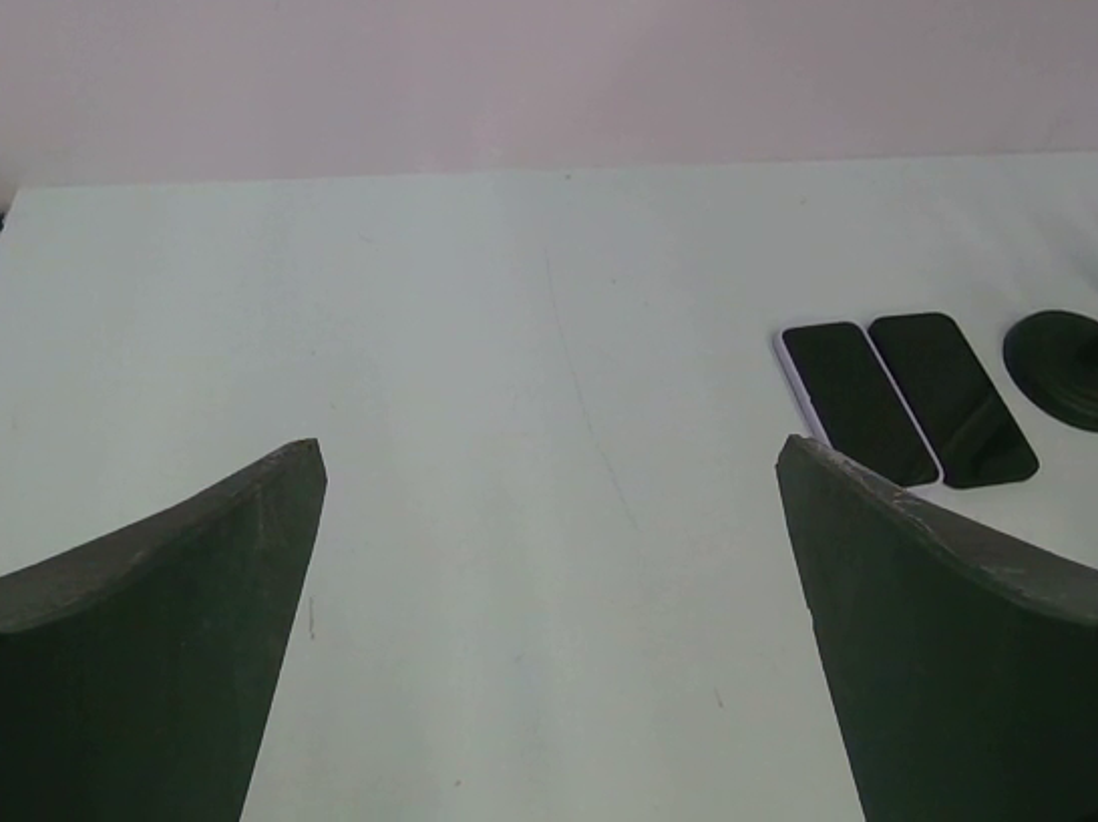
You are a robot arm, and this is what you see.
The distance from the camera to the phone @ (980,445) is 57 cm.
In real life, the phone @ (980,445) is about 15 cm long.
